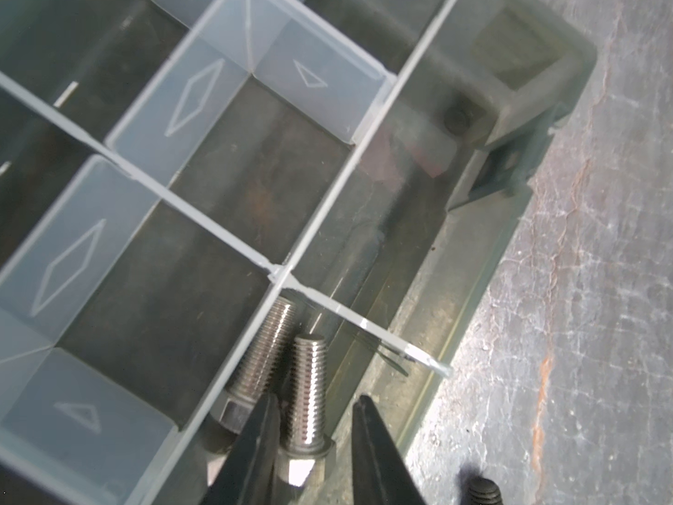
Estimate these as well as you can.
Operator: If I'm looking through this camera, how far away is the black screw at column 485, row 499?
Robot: About 15.1 cm.
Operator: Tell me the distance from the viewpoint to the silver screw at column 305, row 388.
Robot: About 12.8 cm.
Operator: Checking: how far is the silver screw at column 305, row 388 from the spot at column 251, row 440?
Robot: About 5.2 cm.
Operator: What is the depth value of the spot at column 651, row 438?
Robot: About 18.6 cm.
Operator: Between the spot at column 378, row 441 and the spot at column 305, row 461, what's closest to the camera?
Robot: The spot at column 378, row 441.
